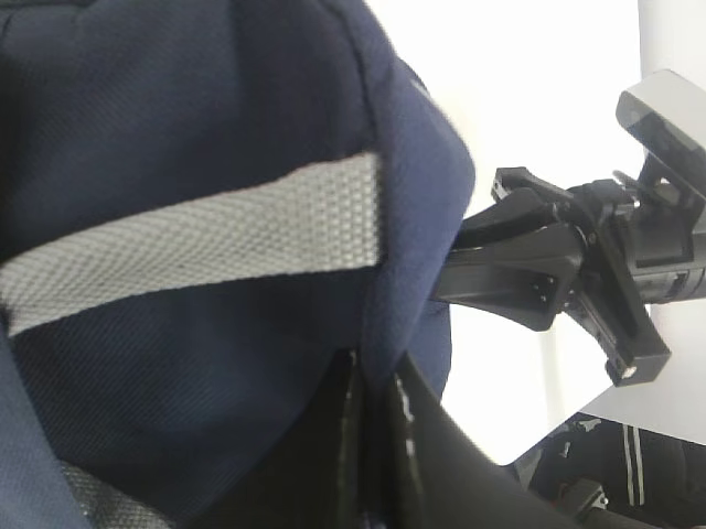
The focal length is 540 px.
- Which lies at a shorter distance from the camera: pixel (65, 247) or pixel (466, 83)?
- pixel (65, 247)
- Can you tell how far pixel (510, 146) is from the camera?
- 51.5 cm
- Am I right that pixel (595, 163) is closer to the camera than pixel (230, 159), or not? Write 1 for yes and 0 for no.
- 0
